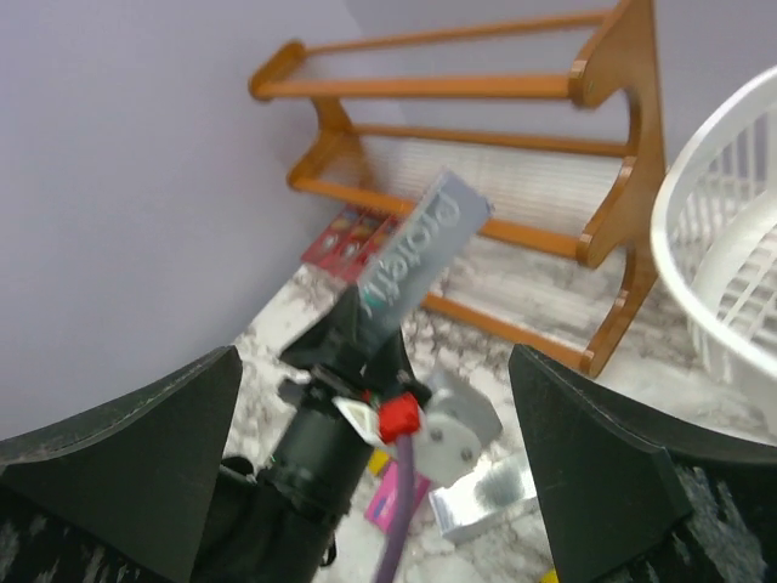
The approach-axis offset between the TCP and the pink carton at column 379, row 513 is six centimetres.
